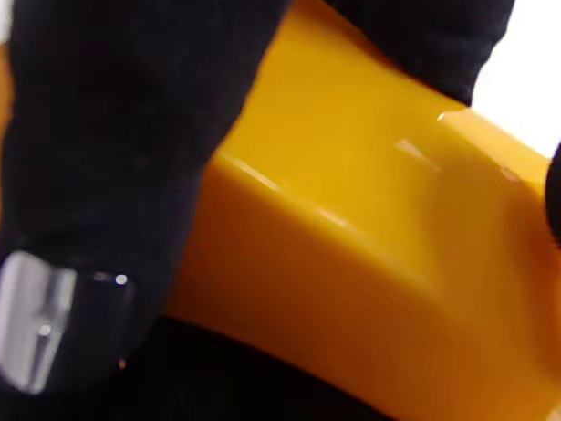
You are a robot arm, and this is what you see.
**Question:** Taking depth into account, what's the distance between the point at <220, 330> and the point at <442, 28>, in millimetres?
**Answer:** 72 millimetres

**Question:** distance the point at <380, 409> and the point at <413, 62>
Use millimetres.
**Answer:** 61 millimetres

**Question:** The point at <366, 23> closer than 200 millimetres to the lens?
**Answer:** Yes

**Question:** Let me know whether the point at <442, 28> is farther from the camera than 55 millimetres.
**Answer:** Yes

